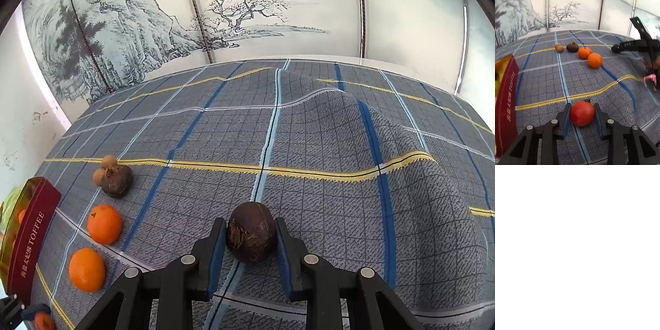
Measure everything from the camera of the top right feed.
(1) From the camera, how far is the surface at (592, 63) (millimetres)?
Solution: 185 millimetres
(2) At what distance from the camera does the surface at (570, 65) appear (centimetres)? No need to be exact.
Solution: 21 centimetres
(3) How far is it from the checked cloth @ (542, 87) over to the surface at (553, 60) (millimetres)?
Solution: 98 millimetres
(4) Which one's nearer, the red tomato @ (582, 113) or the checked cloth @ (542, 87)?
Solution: The red tomato
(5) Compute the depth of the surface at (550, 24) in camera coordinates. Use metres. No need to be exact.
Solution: 0.56 metres
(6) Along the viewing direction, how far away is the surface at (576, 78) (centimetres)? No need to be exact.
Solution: 18 centimetres
